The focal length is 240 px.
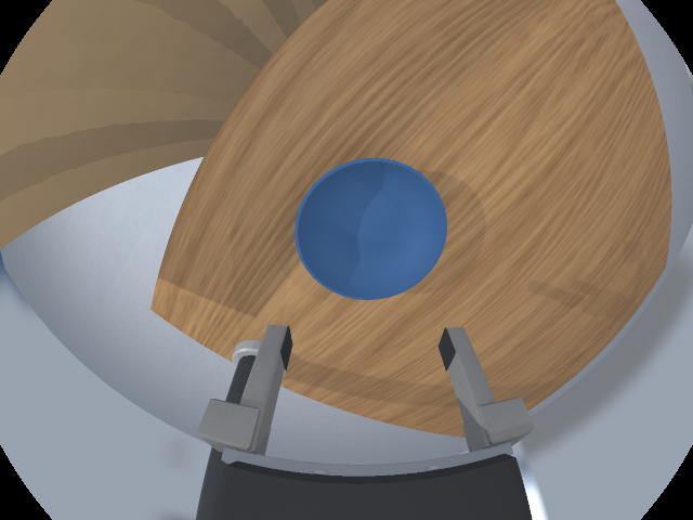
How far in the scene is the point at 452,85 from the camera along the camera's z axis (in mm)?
182

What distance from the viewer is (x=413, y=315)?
0.320 m

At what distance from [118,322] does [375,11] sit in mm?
2463

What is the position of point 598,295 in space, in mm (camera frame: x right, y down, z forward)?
(556, 78, 329)

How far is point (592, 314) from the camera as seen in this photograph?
359 millimetres

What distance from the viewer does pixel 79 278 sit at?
1.183 m

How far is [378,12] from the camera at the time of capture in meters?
0.146

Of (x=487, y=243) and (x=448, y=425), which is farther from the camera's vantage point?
(x=448, y=425)

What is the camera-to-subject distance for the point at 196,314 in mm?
318

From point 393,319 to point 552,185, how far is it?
0.937 feet

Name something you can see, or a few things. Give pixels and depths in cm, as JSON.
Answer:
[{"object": "bowl", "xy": [370, 229], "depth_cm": 25.4}]

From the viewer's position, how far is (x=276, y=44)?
2.038 ft

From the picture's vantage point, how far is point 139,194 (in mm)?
924

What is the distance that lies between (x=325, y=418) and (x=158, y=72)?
2.523 meters

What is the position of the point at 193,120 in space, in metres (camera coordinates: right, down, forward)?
(-0.485, -0.441, 0.579)

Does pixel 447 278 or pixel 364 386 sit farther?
pixel 364 386

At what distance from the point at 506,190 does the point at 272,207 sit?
0.869 ft
